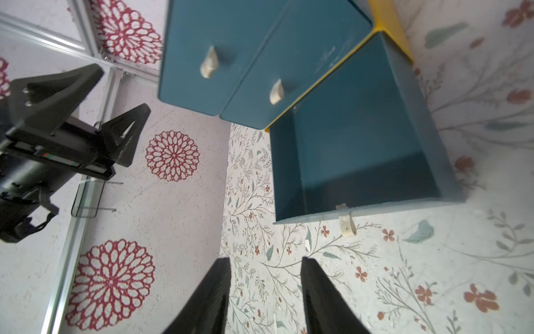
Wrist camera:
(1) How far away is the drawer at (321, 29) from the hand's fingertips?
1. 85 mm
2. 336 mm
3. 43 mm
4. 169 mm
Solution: 4
